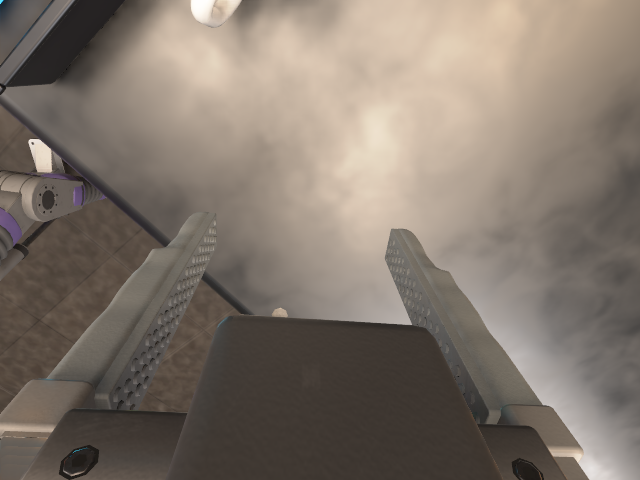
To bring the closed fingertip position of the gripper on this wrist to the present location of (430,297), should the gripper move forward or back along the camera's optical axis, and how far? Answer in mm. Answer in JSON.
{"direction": "back", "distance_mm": 51}

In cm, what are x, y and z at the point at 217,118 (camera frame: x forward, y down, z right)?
(27.0, -9.2, -7.8)

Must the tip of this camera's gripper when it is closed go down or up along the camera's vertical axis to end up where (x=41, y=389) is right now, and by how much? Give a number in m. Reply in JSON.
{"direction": "down", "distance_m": 0.030}

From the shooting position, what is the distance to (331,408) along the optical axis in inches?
1.47

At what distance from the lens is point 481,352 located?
0.311 feet

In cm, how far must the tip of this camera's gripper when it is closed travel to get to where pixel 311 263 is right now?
16.2

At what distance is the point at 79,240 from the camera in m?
1.263

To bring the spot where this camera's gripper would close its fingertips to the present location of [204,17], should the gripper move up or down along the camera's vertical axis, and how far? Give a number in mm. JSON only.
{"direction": "up", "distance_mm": 113}

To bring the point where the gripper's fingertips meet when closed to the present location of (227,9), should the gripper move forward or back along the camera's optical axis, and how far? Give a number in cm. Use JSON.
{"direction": "forward", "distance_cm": 4.5}

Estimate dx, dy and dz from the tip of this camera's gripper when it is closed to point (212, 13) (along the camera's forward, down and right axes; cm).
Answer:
(1.8, -11.8, -4.9)

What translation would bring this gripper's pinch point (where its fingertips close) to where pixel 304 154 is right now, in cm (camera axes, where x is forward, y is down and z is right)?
(11.6, -6.7, -0.5)

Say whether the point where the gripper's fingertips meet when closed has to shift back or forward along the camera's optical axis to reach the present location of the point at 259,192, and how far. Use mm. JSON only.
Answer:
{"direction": "forward", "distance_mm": 128}

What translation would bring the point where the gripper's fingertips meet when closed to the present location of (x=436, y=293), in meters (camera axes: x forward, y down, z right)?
(-0.049, 0.020, 0.047)

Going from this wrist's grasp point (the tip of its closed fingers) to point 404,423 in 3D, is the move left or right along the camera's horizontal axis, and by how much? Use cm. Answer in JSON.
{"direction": "right", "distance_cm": 1.6}

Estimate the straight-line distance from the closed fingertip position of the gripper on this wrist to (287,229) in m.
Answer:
0.146

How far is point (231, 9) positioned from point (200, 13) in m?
0.045

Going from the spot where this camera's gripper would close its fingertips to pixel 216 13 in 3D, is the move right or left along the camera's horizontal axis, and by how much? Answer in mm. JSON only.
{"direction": "left", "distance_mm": 50}

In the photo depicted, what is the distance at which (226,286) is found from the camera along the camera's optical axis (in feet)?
1.102
